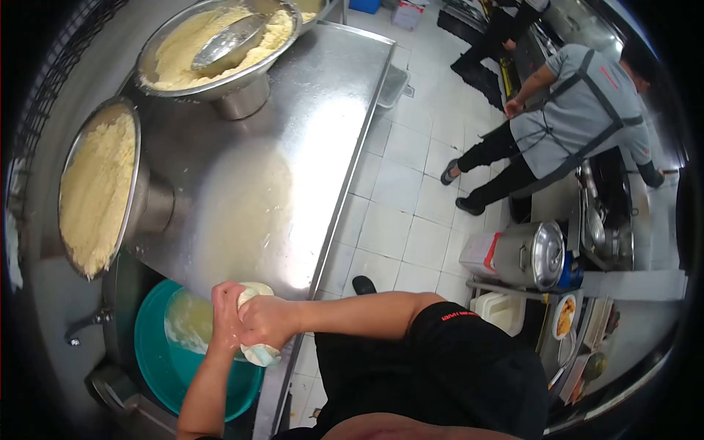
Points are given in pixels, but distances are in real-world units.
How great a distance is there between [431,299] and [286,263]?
291mm

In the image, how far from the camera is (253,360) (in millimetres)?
290

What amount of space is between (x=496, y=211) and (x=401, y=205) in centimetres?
88.9

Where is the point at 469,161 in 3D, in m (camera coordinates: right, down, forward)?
(0.685, -0.332, 1.138)

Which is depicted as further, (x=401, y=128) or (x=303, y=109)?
(x=401, y=128)

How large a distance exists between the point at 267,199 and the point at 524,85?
1.175 m

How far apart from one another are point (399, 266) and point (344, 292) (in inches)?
15.03

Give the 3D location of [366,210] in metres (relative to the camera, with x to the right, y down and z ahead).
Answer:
(0.099, -0.056, 1.375)

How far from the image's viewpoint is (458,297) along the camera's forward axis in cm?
147.5

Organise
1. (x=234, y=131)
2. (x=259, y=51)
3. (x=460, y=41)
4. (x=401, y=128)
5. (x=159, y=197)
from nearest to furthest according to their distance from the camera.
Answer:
1. (x=259, y=51)
2. (x=159, y=197)
3. (x=234, y=131)
4. (x=401, y=128)
5. (x=460, y=41)

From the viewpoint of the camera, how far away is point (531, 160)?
0.681 m

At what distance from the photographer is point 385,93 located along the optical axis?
1.117 metres

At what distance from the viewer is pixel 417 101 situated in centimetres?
155.8

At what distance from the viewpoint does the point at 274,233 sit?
0.447 metres

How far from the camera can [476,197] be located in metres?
1.363

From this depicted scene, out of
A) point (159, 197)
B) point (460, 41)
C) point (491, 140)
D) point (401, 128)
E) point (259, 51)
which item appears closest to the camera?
point (259, 51)

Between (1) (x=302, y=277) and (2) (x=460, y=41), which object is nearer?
(1) (x=302, y=277)

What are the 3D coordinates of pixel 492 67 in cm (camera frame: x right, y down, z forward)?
(161.7, -172.9, 173.9)

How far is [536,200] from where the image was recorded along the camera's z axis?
3.516ft

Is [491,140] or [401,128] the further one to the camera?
[401,128]

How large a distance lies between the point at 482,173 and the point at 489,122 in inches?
25.44

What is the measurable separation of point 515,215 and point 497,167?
446 millimetres

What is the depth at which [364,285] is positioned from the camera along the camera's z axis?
129.7 centimetres
